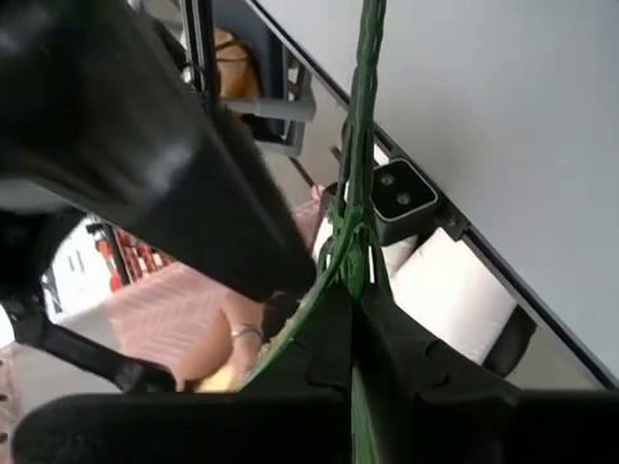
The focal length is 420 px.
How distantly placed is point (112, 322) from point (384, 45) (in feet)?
5.56

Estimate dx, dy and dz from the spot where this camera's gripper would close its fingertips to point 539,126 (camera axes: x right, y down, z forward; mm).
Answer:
(97, -69, 85)

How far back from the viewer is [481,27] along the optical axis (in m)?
0.21

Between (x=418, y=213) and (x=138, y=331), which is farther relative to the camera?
(x=138, y=331)

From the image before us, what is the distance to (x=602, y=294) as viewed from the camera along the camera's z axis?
0.626ft

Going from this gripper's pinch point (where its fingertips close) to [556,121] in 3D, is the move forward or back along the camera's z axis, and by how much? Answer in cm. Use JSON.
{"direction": "forward", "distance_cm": 7.7}

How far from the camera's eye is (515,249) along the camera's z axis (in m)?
0.23

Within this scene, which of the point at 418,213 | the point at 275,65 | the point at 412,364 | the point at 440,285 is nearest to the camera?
the point at 412,364

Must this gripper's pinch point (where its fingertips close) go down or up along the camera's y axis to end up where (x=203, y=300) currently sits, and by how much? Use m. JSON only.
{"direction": "down", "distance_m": 0.281}

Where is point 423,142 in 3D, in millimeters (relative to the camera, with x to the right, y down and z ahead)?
(74, -58, 270)

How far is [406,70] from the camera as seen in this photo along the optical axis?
0.864 feet

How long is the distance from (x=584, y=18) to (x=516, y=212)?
9.4cm

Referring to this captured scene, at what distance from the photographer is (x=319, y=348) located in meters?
0.07

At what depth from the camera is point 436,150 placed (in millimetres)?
261

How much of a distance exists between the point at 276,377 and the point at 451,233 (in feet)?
0.78

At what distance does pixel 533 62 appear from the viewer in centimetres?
18.8

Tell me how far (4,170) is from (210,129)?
0.04 meters

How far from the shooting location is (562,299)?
21.1 cm

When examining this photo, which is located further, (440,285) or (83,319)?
(83,319)

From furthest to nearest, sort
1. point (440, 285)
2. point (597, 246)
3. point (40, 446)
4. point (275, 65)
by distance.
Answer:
point (275, 65) → point (440, 285) → point (597, 246) → point (40, 446)

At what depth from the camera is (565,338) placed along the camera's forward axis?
0.710 ft

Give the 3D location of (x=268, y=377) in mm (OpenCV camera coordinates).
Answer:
(-6, 21, 60)

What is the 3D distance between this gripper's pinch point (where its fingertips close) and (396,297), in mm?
585

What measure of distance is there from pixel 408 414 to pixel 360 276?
0.04 meters

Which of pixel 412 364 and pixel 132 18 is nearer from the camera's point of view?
pixel 412 364

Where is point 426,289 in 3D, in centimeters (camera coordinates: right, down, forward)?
(17.6, 8.7, 62.3)

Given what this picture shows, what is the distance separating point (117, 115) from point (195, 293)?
1827 mm
